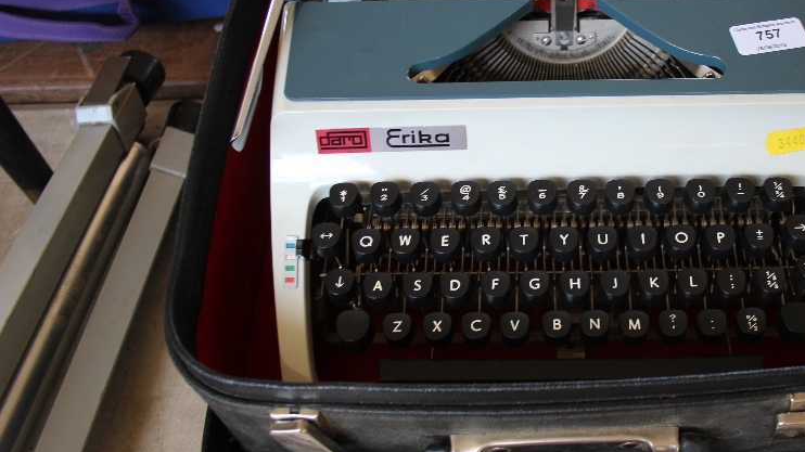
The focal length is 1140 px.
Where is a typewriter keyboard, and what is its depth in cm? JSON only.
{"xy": [566, 278], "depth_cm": 54.0}
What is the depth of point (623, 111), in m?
0.560
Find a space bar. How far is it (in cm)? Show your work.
Location: (562, 369)
Edges: (383, 372), (761, 365)
Apparent span = √((761 − 383)² + (372 − 365)²) = 378 px
Actual span ≈ 18.4 cm
Distance from the camera = focal length × actual span ÷ apparent span = 1140 × 18.4 ÷ 378 = 55.5 cm
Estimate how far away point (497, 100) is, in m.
0.561
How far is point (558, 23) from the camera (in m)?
0.607
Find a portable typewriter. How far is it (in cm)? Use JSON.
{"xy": [566, 127], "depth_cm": 56.1}
